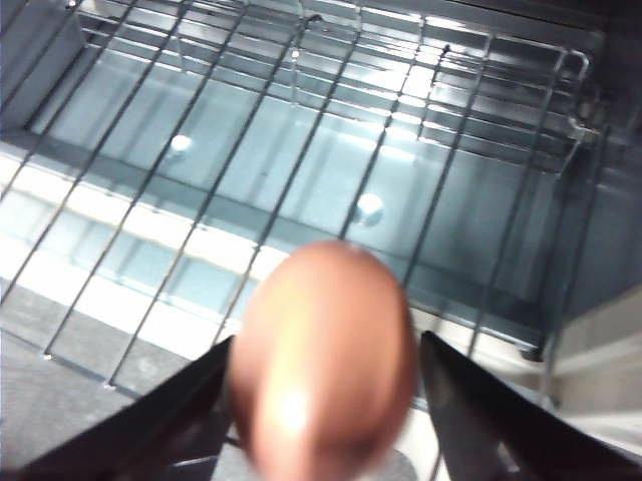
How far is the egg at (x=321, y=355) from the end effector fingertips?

Approx. 0.037 m

